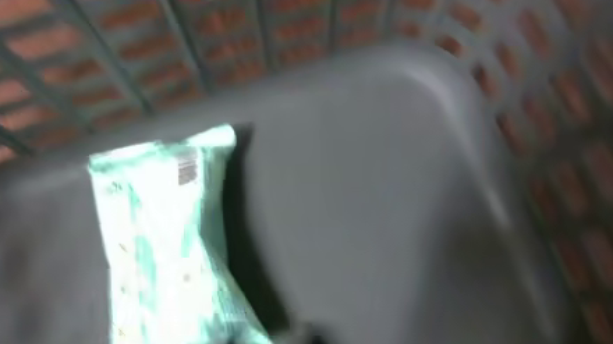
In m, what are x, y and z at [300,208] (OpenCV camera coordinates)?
(-0.004, 0.020, 0.252)

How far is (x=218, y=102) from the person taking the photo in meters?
0.255

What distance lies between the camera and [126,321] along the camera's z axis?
0.220 m

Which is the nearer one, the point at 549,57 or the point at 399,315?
the point at 549,57

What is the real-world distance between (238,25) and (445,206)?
144 mm

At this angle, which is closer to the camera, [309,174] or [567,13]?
[567,13]

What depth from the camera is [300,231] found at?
0.249 m

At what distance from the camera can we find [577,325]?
0.752 feet

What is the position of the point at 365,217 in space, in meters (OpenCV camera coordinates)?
(0.032, 0.025, 0.251)

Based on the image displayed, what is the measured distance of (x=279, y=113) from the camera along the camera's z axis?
10.34 inches

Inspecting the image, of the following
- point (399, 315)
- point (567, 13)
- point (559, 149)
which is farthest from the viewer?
point (399, 315)

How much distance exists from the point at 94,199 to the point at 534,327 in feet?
0.812

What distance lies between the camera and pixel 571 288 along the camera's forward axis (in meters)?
0.230

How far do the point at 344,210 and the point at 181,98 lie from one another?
107 millimetres

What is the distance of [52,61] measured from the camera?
17.8 centimetres

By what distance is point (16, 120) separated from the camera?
0.204 metres

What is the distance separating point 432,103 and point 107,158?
0.605 feet

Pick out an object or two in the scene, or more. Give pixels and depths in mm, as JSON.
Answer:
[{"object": "basket", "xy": [450, 18], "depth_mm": 237}, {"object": "green packet", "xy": [170, 255], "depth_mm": 222}]
